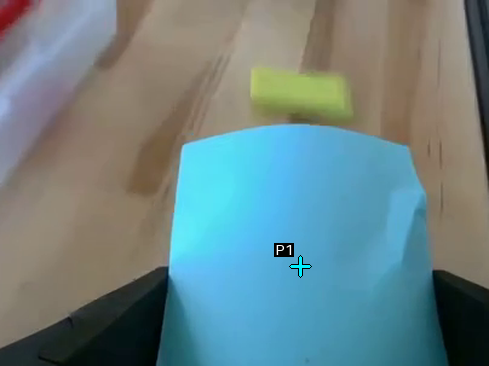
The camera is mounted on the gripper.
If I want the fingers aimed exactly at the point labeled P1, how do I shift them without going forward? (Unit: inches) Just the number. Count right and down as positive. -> (-0.2, -0.6)
